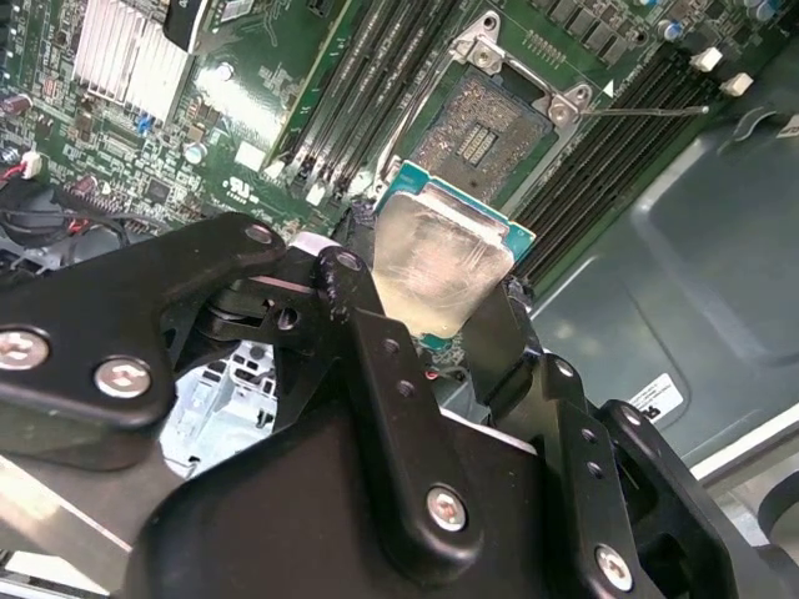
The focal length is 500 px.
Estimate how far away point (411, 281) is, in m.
0.150
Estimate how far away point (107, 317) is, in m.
0.067
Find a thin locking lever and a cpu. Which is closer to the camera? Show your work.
Thin locking lever: at (651, 110), depth ≈ 23.5 cm
Cpu: at (438, 265), depth ≈ 14.6 cm
Depths: 14.6 < 23.5
Closer: cpu
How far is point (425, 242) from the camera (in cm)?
14.2
